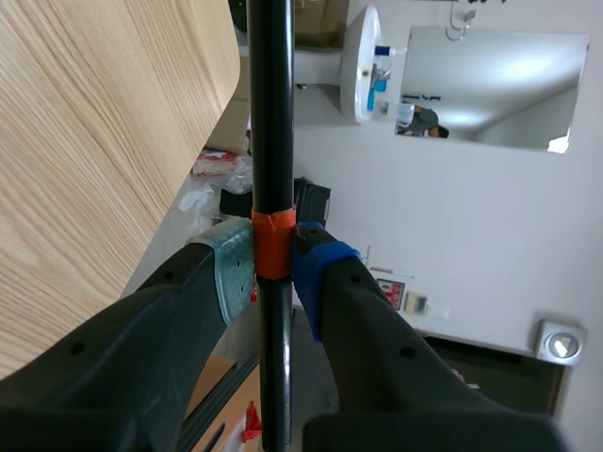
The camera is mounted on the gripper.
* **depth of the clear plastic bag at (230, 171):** 181.4cm
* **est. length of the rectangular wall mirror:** 89.9cm
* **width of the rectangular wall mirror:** 59.9cm
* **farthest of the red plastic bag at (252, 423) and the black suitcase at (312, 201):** the black suitcase
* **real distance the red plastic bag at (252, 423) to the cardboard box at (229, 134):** 133.6cm
